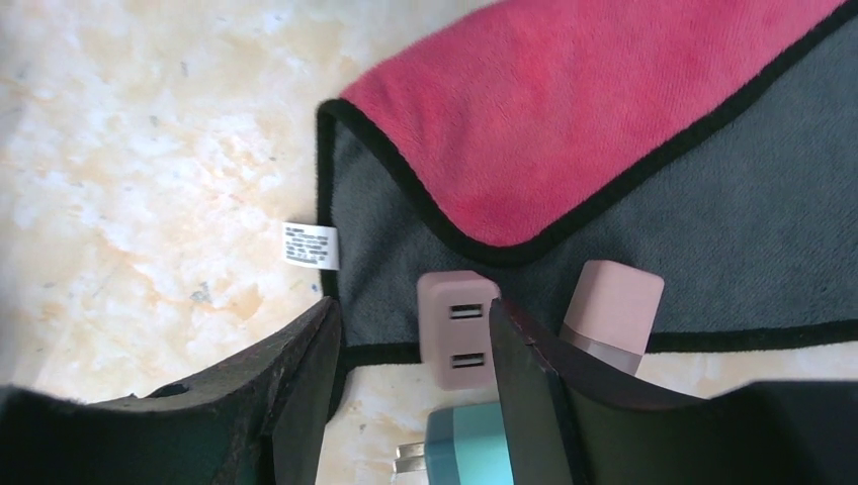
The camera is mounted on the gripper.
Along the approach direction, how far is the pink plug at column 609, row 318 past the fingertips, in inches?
0.4

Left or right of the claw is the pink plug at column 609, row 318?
right

